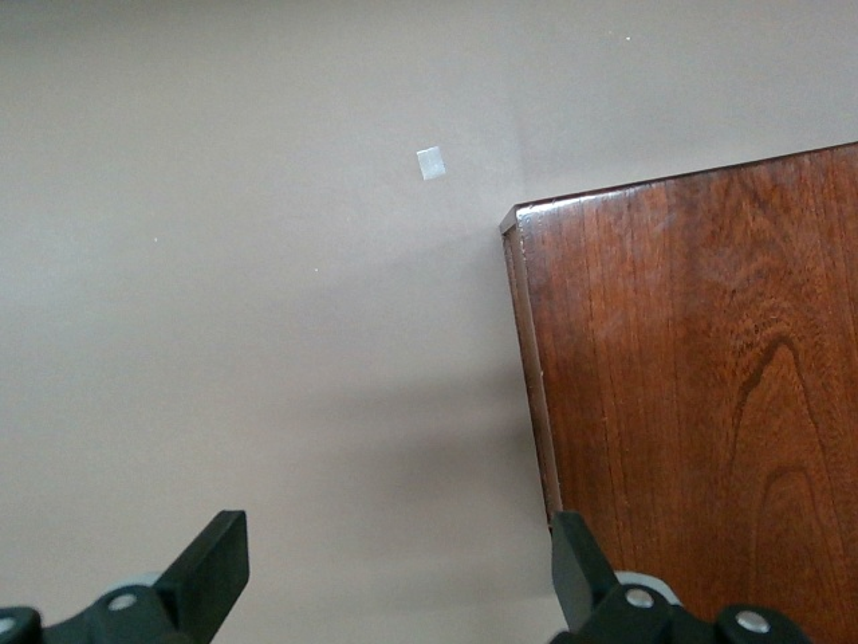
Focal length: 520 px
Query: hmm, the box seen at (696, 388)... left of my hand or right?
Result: Confirmed: right.
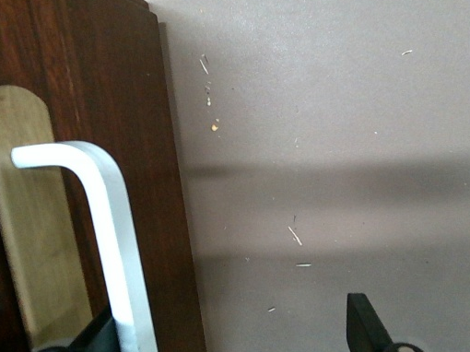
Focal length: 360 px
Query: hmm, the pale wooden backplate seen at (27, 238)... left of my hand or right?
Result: Confirmed: left.
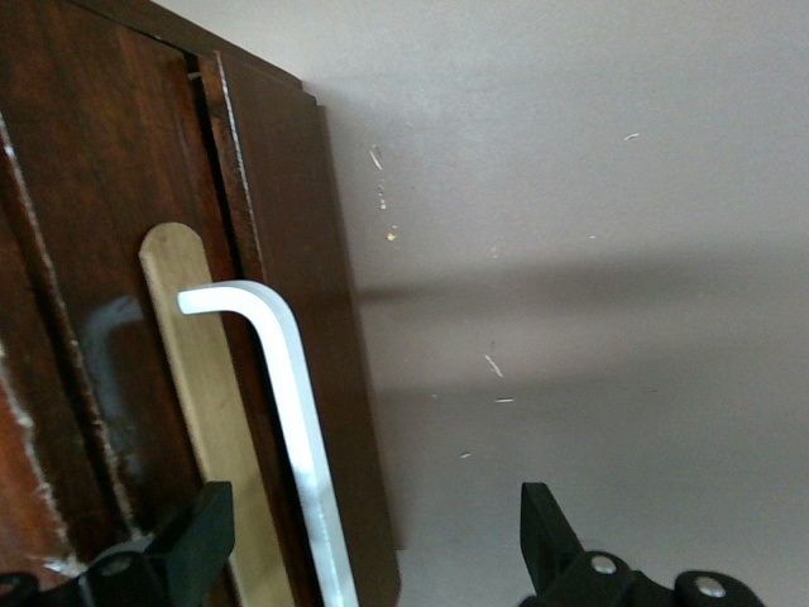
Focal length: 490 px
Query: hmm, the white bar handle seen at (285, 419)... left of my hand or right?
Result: Confirmed: left.
